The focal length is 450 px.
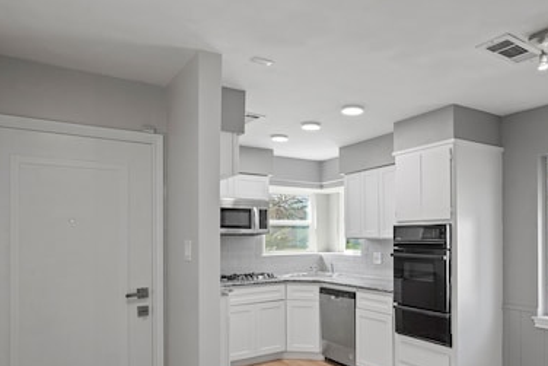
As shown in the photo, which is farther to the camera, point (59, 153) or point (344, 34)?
point (59, 153)

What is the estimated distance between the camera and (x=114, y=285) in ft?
9.53

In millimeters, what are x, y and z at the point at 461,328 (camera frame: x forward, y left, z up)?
(3240, -1461, -1135)

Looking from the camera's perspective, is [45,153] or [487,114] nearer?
[45,153]

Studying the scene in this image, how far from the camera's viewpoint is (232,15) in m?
2.20

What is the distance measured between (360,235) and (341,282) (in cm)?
55

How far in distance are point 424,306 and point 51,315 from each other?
8.66ft

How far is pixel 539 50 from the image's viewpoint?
2.31m

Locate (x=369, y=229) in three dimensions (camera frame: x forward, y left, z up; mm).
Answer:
(4623, -1021, -497)

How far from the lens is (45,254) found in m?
2.77

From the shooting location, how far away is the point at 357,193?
4835mm

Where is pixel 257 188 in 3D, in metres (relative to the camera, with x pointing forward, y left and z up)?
(5.12, 0.16, -0.08)

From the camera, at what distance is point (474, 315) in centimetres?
333

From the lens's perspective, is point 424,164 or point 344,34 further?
point 424,164

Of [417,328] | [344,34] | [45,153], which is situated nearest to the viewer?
[344,34]

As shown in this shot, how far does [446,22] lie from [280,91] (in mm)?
1365

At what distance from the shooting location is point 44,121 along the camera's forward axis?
9.32 feet

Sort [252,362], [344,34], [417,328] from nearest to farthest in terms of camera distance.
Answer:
[344,34]
[417,328]
[252,362]

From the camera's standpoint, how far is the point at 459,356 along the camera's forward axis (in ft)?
10.5

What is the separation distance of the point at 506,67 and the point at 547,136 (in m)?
1.03

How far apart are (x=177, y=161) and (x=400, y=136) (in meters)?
2.00

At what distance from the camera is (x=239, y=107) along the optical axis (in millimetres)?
3264

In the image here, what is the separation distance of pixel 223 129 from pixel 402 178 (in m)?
1.65
